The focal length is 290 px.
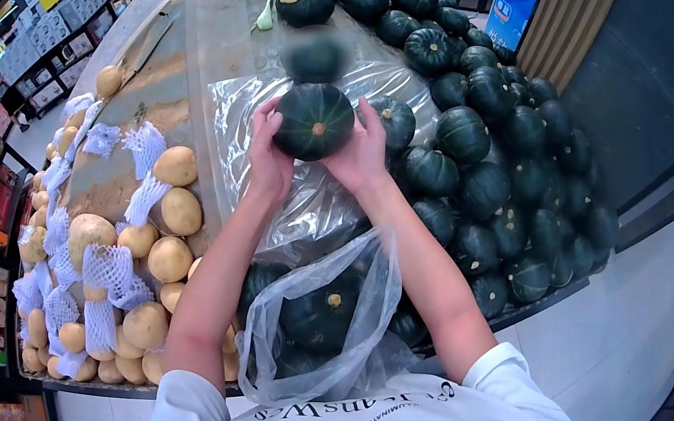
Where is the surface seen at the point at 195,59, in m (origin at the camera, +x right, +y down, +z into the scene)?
(-0.250, -0.278, 0.428)

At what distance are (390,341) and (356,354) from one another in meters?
0.110

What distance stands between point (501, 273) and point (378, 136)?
1.126 feet

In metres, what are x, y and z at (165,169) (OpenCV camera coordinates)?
(-0.260, -0.068, 0.385)

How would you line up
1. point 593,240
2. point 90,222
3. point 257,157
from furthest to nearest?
point 593,240, point 90,222, point 257,157

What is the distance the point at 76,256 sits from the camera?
32.2cm

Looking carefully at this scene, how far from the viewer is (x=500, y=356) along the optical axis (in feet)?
0.771

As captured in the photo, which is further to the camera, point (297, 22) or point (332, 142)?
point (297, 22)

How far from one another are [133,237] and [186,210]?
102 millimetres

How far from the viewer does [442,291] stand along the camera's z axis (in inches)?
12.84

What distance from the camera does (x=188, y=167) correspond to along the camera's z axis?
1.308 ft

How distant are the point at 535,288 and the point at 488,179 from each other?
0.221m

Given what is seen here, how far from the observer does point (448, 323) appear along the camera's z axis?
31.3 centimetres

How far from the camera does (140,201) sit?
14.54 inches

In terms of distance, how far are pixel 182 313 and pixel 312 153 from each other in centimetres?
25.3

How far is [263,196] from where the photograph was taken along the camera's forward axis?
0.337m

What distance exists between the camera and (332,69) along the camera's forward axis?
426 mm

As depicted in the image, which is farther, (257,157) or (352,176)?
(352,176)

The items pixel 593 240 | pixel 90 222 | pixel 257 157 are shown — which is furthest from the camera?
pixel 593 240

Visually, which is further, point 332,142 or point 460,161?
point 460,161

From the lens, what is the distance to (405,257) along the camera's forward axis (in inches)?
13.59

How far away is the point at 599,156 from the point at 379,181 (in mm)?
597

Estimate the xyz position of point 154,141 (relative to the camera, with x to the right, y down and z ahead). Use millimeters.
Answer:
(-307, -124, 414)
